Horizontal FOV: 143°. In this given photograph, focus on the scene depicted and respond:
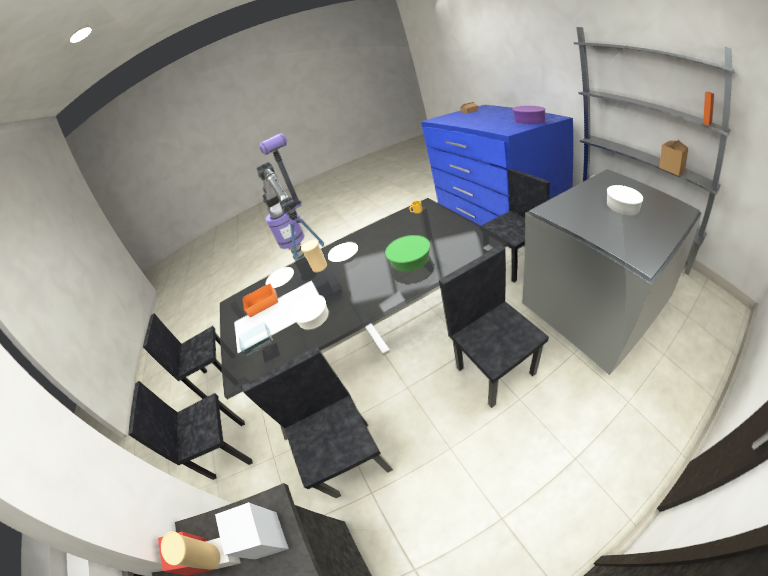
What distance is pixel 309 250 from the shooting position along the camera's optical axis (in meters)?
2.266

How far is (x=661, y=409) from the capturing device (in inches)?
56.54

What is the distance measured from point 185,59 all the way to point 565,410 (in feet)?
26.870

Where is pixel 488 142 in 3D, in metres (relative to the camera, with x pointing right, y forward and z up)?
(1.012, 2.636, 1.409)

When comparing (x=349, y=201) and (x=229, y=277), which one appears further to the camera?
(x=349, y=201)

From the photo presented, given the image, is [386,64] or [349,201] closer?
[349,201]

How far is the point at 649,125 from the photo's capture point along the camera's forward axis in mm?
1944

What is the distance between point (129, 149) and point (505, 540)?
330.14 inches

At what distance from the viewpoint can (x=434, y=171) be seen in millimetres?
3853

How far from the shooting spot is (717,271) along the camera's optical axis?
1.823m

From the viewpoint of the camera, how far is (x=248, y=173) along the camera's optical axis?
6.264 meters

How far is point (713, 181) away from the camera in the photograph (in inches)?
57.50

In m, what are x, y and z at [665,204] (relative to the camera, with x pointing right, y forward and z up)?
(2.134, 1.577, 0.633)

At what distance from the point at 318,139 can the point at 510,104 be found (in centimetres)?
459.5

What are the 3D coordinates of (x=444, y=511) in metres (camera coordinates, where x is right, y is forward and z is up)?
(0.368, 1.506, -1.361)

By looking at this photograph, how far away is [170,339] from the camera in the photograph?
2489 mm

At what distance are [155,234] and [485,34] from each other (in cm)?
769.9

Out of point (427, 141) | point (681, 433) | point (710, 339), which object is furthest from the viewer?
point (427, 141)

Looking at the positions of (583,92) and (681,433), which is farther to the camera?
(583,92)

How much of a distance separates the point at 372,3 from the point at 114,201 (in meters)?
7.611

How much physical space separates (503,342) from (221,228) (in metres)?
6.515

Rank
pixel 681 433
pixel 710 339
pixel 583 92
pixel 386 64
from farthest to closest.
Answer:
1. pixel 386 64
2. pixel 583 92
3. pixel 710 339
4. pixel 681 433

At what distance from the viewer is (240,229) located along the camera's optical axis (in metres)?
5.781
